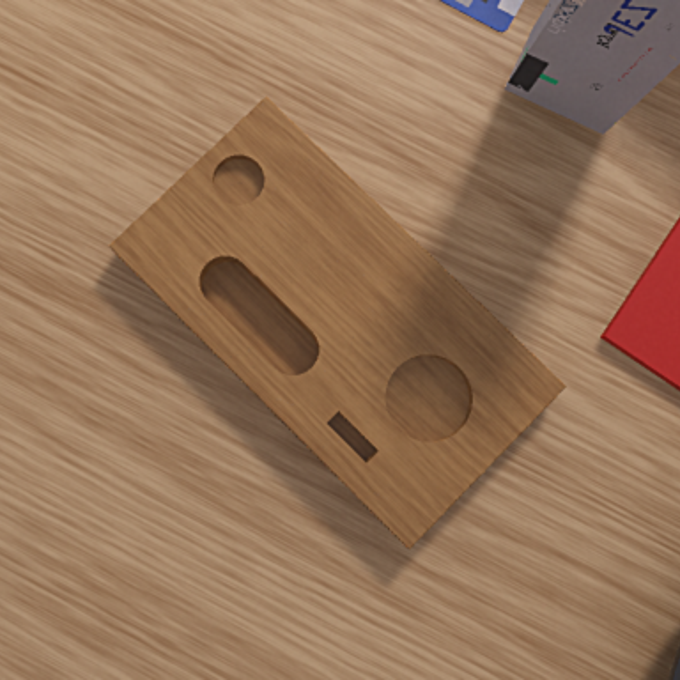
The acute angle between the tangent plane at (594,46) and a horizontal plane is 90°.
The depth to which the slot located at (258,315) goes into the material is 12 millimetres.
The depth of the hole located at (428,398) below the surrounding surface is 6 millimetres.
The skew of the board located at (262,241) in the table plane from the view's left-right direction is 45°.
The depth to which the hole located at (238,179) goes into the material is 5 millimetres.
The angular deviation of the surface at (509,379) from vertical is 90°.
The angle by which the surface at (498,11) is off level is 0°.
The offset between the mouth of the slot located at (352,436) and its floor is 8 millimetres.
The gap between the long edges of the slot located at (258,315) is 21 millimetres.
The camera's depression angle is 82°.
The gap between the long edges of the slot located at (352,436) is 7 millimetres.
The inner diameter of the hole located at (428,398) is 34 millimetres.
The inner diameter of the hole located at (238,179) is 21 millimetres.
